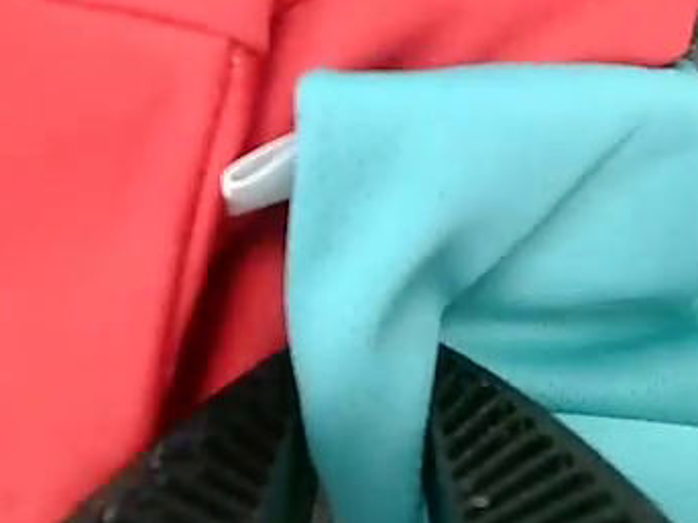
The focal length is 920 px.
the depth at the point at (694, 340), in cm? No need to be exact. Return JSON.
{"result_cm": 14}
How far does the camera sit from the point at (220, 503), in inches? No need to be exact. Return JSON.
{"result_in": 4}
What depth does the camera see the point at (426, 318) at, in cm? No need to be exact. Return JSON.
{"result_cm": 12}
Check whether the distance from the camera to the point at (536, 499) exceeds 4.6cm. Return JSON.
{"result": true}
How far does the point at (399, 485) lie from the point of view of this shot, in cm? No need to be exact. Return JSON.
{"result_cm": 12}
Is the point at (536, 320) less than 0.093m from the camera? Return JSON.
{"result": false}
